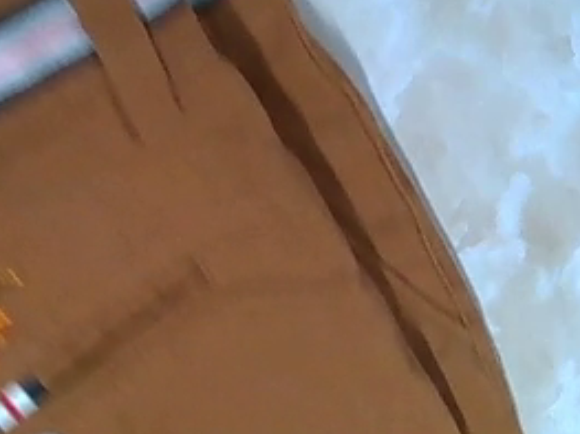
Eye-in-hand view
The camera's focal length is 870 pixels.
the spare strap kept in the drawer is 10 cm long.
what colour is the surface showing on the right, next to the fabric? pale bluish white
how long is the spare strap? the spare strap is 10 cm long.
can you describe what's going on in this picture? a piece of brown fabric with folds and stitched seams fills most of the view. it's lying on a pale, mottled surface that shows on the right. parts of some blurry light-coloured objects poke in at the left side.
Depth-wise, the point at (x=47, y=399) or the point at (x=574, y=212): which comes first? point at (x=47, y=399)
Is it the case that the point at (x=49, y=40) is closer to the camera than the point at (x=186, y=369)? Reply YES or NO. YES
Need depth of the point at (x=256, y=234) from the camera. In cm, please. 24.5
From the camera, how far is the brown cloth at (x=223, y=406)? In cm, please. 26.1
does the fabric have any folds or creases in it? yes, it does
